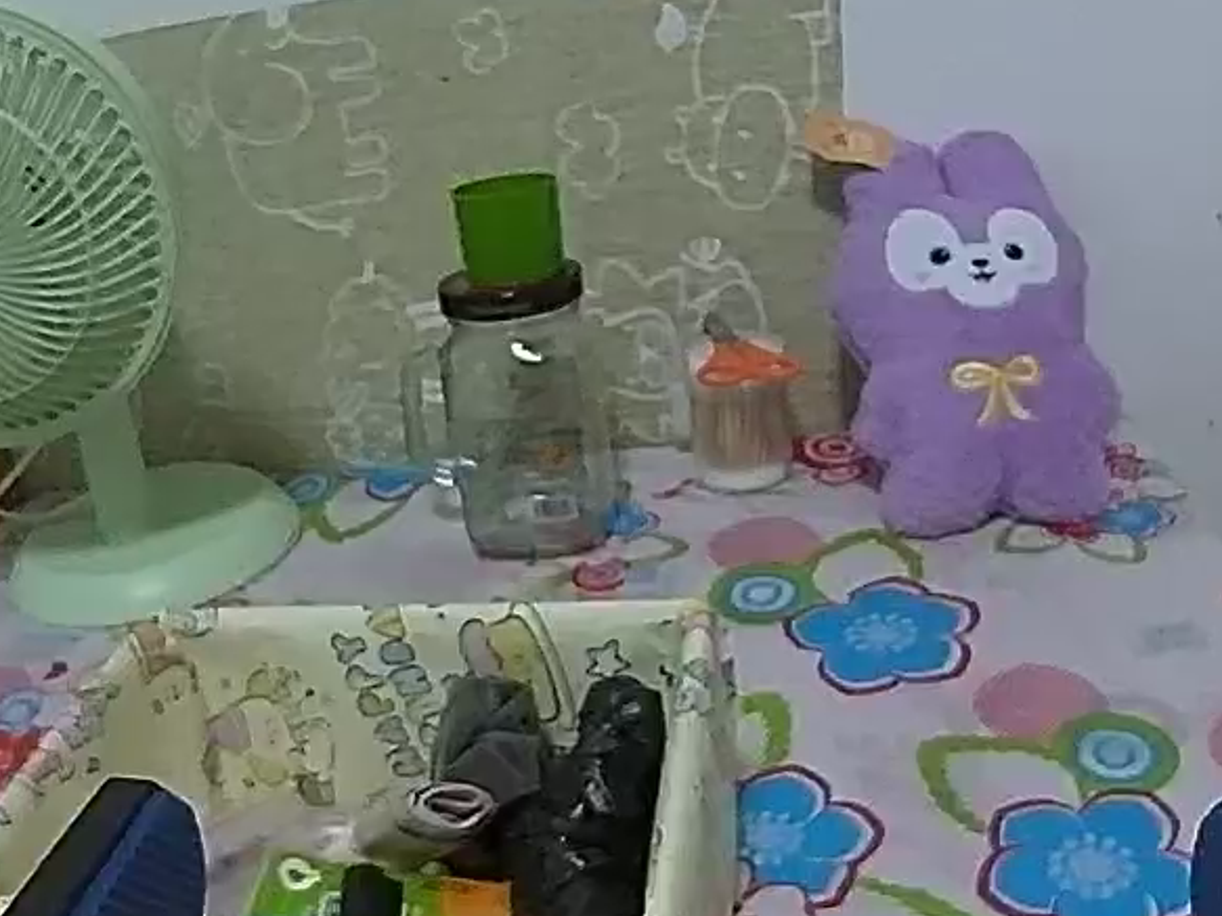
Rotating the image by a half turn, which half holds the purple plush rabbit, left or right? left
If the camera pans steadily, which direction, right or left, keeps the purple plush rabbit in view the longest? right
